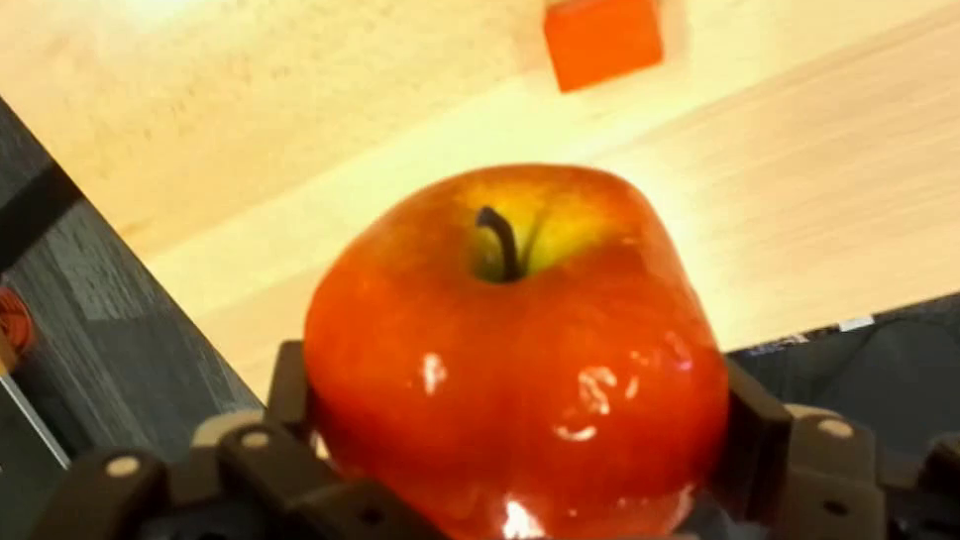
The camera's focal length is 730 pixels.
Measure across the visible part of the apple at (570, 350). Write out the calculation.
True size ≈ 7.5 cm
Edges: (305, 363), (715, 344)
Apparent size = sqrt((715 - 305)^2 + (363 - 344)^2) = 410 px
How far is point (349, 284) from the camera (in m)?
0.14
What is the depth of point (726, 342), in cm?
35.5
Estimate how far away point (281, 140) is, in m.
0.33
